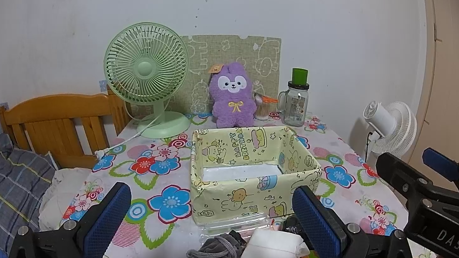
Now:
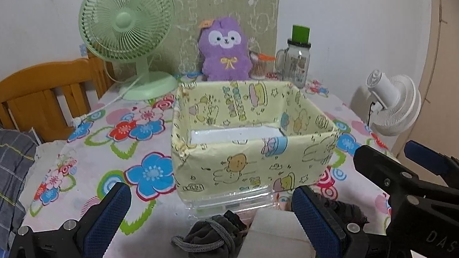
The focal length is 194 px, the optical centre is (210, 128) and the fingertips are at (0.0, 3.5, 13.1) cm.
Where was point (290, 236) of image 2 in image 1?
[279, 248]
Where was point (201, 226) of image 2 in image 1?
[211, 241]
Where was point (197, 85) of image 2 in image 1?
[209, 131]
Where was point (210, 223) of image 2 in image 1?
[218, 238]
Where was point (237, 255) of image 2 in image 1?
out of view
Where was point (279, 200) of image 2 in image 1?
[273, 223]
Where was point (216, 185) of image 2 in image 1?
[223, 212]
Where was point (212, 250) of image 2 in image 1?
[219, 257]
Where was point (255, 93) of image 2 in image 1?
[256, 137]
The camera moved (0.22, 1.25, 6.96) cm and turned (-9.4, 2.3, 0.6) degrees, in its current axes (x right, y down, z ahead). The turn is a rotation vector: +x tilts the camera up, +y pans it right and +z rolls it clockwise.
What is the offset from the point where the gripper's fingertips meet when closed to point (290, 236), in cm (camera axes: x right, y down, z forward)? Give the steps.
In image 1: (279, 248)
Lens distortion: too large to triangulate
Depth ≈ 14.8 cm
Right of the camera ≈ 7.3 cm
Down from the camera ≈ 9.9 cm
Offset = (right, down, depth) - fingertips = (7.3, 9.9, 14.8) - (0.0, 3.5, 13.1) = (7.3, 6.4, 1.7) cm
If I closed now, would that point be between the fingertips? no
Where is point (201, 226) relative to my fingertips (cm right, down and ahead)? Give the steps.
In image 1: (211, 241)
Lens distortion: too large to triangulate
Depth ≈ 17.4 cm
Right of the camera ≈ -0.9 cm
Down from the camera ≈ 9.7 cm
Offset = (right, down, depth) - fingertips = (-0.9, 9.7, 17.4) - (0.0, 3.5, 13.1) = (-0.9, 6.2, 4.3) cm
If I closed now, would that point be between the fingertips? no
